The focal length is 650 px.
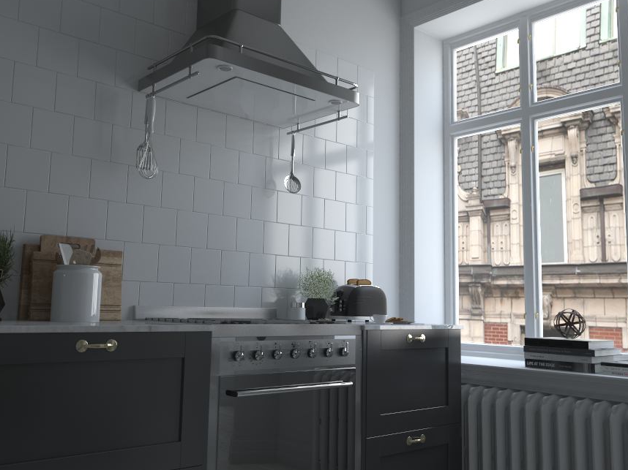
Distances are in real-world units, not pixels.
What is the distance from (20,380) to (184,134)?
1463 millimetres

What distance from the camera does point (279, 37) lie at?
295 centimetres

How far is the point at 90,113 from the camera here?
106 inches

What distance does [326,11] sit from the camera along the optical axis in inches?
145

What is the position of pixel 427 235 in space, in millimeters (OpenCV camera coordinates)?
(696, 4, 4022)

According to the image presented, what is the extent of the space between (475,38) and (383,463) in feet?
8.77

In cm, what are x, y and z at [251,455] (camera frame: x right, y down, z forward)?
(-23, 81, 238)

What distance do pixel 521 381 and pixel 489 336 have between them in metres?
0.71

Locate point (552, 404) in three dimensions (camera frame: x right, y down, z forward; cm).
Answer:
(109, 77, 300)

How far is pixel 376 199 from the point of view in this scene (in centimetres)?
386

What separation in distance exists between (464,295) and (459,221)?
464 mm

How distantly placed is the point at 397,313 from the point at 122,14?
2255 mm

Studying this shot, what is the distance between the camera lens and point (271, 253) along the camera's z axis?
130 inches

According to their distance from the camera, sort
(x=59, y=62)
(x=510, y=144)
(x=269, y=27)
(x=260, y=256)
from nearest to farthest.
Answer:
1. (x=59, y=62)
2. (x=269, y=27)
3. (x=260, y=256)
4. (x=510, y=144)

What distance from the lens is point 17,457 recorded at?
6.04 feet

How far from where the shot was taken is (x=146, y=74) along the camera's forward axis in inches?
113

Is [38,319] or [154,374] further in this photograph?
[38,319]

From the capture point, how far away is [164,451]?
7.03ft

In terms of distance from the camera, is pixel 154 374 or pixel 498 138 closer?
pixel 154 374

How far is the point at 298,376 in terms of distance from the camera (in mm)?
2560

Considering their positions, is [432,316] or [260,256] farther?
[432,316]

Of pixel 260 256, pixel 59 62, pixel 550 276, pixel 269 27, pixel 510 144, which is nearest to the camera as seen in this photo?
pixel 59 62

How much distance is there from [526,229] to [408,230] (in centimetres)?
67
